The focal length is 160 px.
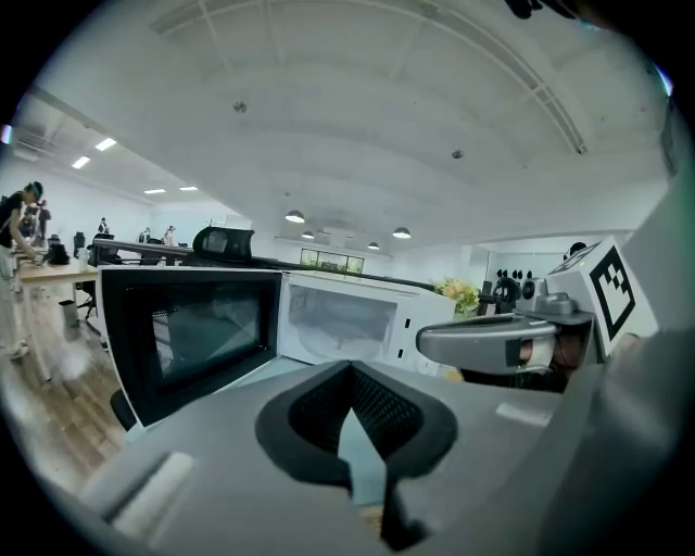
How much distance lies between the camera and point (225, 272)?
243 millimetres

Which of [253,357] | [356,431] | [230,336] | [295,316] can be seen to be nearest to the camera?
[356,431]

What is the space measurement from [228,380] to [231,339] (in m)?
0.087

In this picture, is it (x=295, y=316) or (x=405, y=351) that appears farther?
(x=295, y=316)

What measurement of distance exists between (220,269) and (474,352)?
344 mm

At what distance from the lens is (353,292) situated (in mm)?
377

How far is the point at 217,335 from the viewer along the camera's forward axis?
0.821 feet

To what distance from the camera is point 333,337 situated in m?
0.527

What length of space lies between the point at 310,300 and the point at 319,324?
10.1cm

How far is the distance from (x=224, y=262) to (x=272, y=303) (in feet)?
1.561

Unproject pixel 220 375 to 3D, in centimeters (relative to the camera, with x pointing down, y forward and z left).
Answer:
(18.9, 24.5, 25.0)

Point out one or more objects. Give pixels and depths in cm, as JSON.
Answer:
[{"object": "microwave door", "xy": [206, 327], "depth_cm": 22.7}]

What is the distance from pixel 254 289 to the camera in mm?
324

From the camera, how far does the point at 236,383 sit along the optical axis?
27.0 centimetres

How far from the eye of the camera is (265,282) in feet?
1.138

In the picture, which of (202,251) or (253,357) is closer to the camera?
(253,357)

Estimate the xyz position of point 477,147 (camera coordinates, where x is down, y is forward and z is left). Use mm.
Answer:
(-1783, 1523, -1729)

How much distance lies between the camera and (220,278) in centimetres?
23.8
